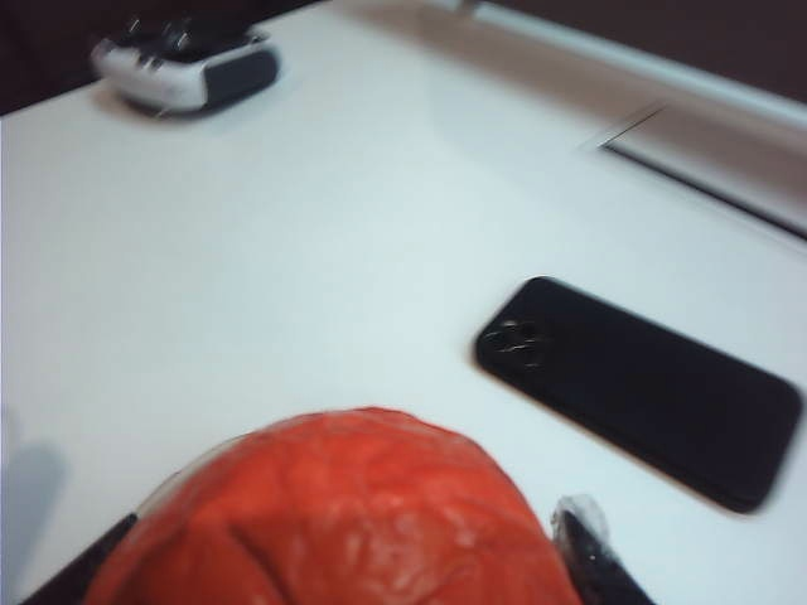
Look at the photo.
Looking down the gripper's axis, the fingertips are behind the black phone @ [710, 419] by 6.2 inches.
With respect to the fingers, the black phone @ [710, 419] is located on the right.
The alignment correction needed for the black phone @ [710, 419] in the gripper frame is 6.2 inches to the right and 4.8 inches down.
